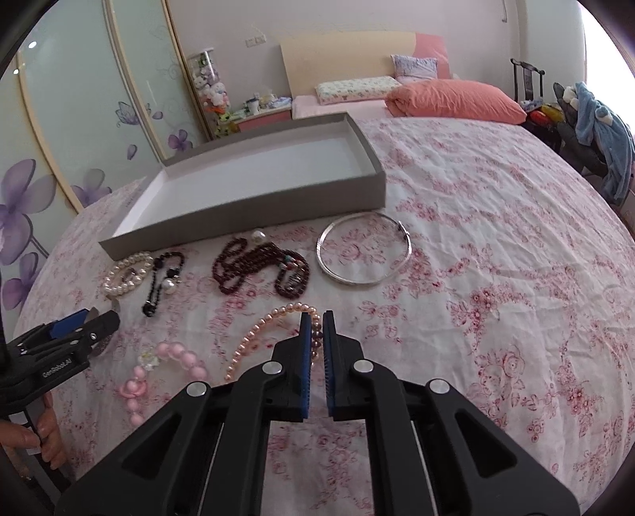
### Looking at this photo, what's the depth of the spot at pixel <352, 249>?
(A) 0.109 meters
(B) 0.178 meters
B

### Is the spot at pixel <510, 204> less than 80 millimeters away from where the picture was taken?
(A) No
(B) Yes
A

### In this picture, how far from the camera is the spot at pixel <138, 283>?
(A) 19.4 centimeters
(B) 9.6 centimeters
A

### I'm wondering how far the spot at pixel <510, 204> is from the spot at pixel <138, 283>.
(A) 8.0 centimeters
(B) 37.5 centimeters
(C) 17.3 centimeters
B

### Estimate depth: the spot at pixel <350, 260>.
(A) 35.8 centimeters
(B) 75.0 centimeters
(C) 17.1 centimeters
C

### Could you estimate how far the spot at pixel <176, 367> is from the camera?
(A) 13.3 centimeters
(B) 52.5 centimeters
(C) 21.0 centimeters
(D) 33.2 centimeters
A

